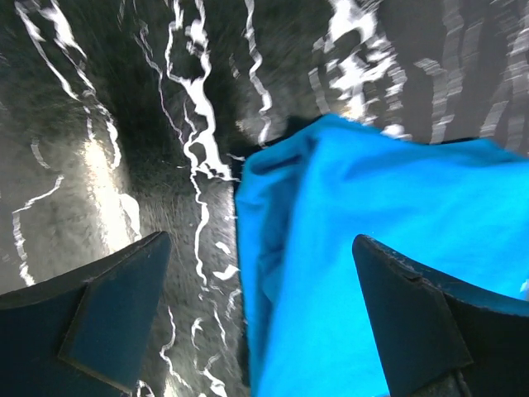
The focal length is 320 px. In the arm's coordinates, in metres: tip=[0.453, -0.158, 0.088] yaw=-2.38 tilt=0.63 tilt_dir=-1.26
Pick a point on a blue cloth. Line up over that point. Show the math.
Blue cloth: at (447, 204)
Going straight down, the gripper lands at: (230, 200)
Error right in the image ≈ 0.156 m
Error up in the image ≈ -0.008 m
Image right, in the arm's axes = (cos(yaw), sin(yaw)) = (cos(-2.38), sin(-2.38)) = (-0.724, -0.690)
Image up, in the arm's axes = (-sin(yaw), cos(yaw)) = (0.690, -0.724)
Move = error right × image right + error up × image up = 0.156 × (-0.724, -0.690) + (-0.008) × (0.690, -0.724) = (-0.118, -0.102) m
Goal = tip + move = (0.453, -0.158) + (-0.118, -0.102) = (0.335, -0.260) m
Length of the move = √((-0.118)² + (-0.102)²) = 0.156 m
Lined up already (within 0.02 m)? 0.156 ≥ 0.02, so no
